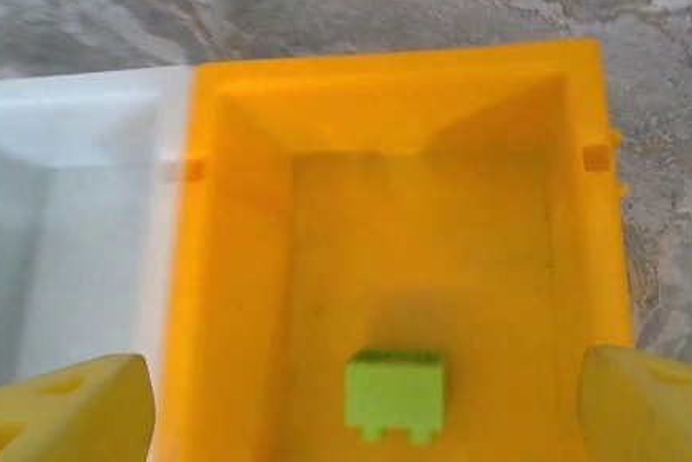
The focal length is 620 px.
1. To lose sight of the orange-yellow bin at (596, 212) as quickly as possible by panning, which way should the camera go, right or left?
left
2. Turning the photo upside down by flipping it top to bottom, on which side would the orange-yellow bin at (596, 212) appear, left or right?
right
